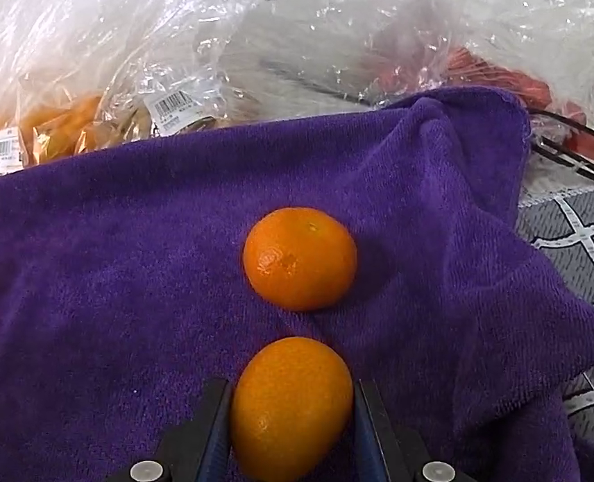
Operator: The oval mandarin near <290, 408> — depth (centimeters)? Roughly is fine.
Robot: Around 10 cm.
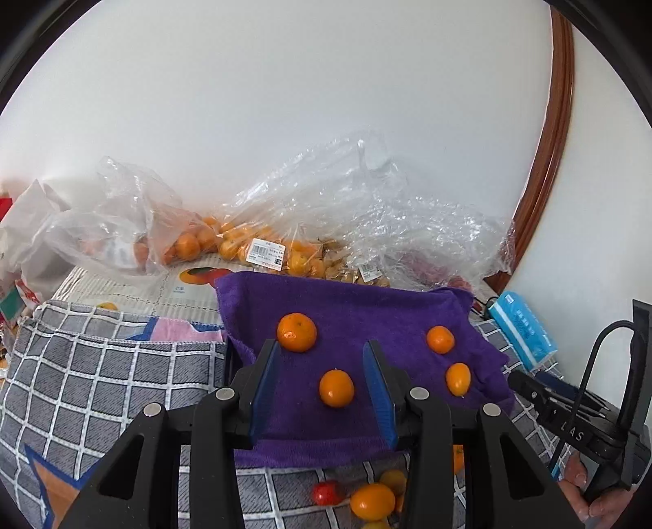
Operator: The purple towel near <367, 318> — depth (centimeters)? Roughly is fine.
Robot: Around 33 cm.
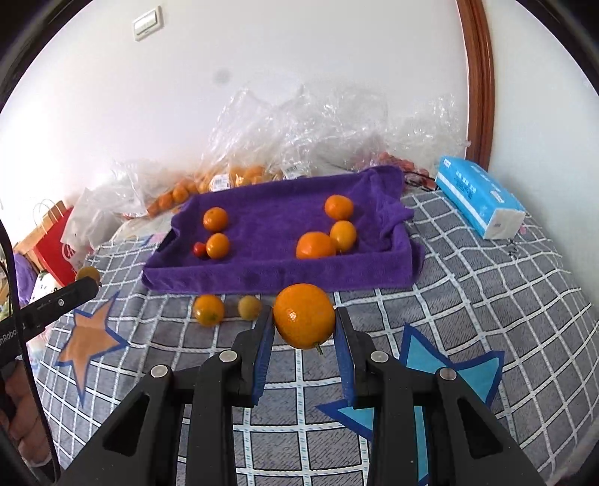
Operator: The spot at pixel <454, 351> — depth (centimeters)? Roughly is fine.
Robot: Around 16 cm.
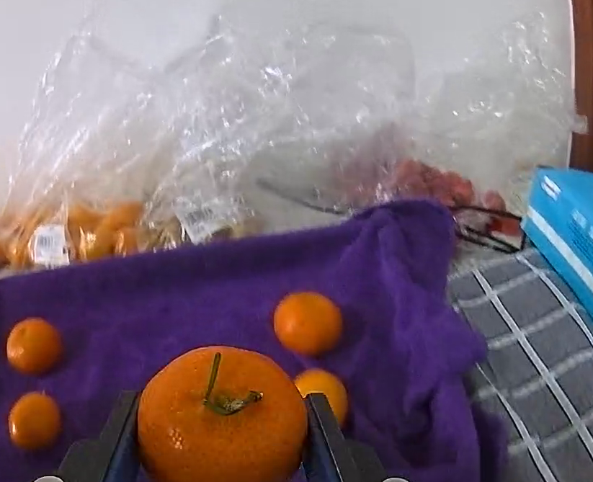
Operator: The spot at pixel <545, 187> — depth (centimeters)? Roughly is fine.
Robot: Around 29 cm.
